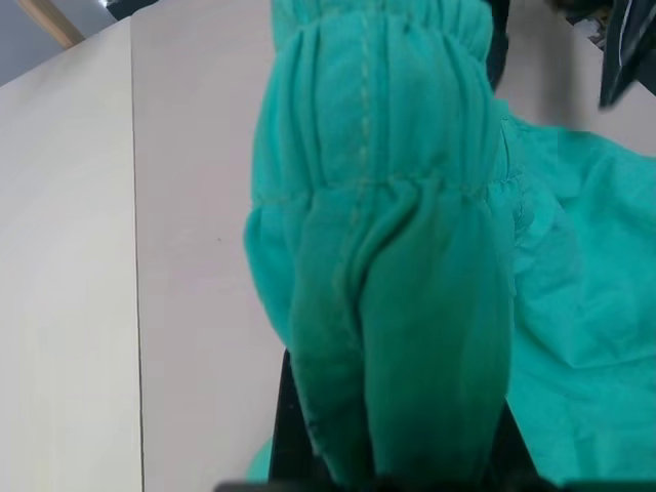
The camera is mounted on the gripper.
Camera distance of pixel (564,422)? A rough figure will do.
Approximately 16 cm.

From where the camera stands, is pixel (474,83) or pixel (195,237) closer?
Pixel (474,83).

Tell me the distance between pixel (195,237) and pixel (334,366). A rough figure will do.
Approximately 26 cm.

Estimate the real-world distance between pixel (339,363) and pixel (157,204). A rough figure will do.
Approximately 31 cm.

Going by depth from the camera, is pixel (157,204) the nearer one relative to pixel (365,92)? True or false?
False.

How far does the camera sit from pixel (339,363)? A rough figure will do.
Approximately 7 cm.

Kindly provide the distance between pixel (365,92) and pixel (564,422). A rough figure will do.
Approximately 16 cm.

